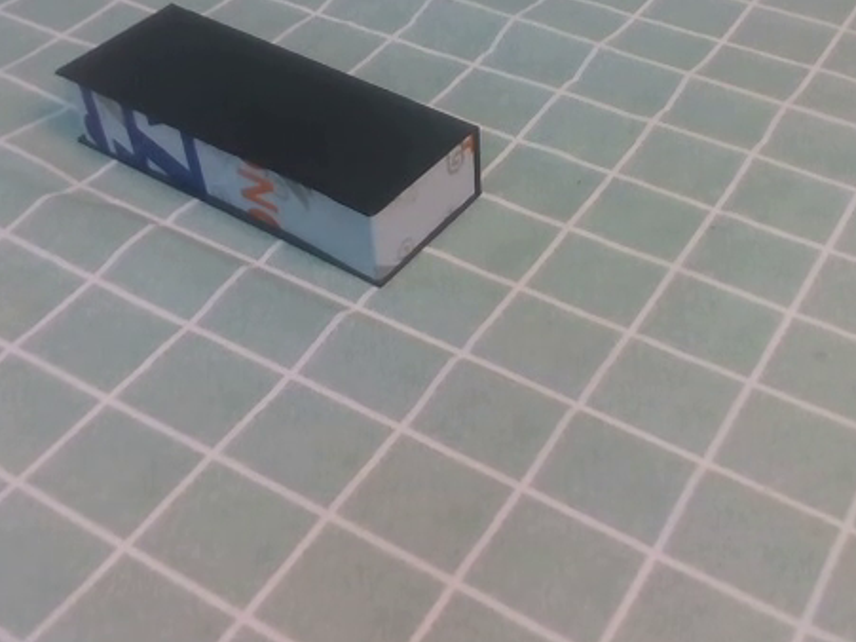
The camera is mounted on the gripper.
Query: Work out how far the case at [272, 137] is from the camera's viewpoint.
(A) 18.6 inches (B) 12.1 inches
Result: (A)
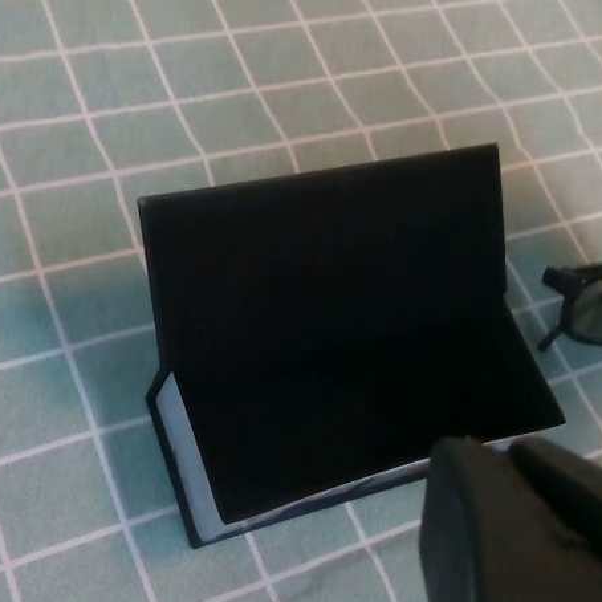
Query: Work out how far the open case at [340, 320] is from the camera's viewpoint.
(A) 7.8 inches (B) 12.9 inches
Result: (B)
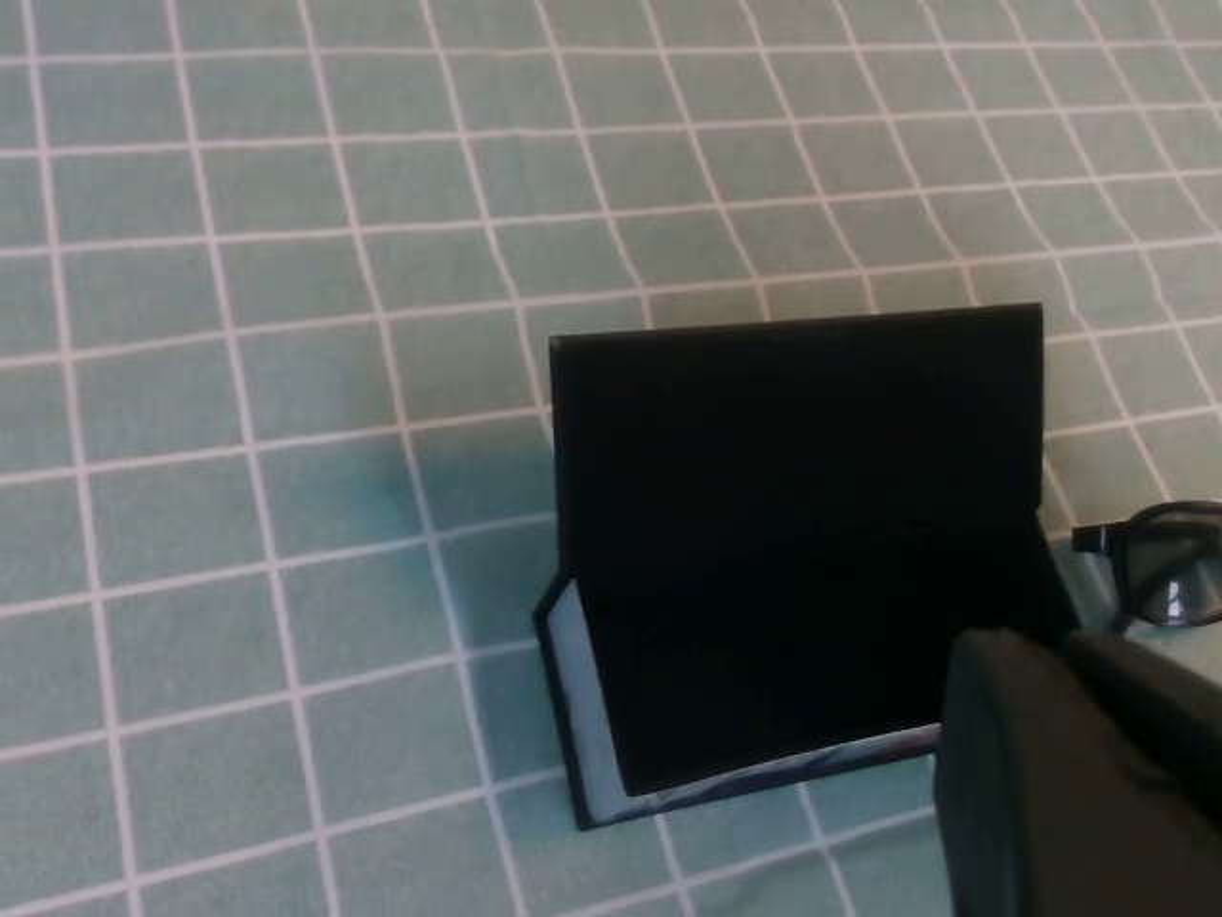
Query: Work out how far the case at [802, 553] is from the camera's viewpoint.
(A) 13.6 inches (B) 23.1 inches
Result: (A)
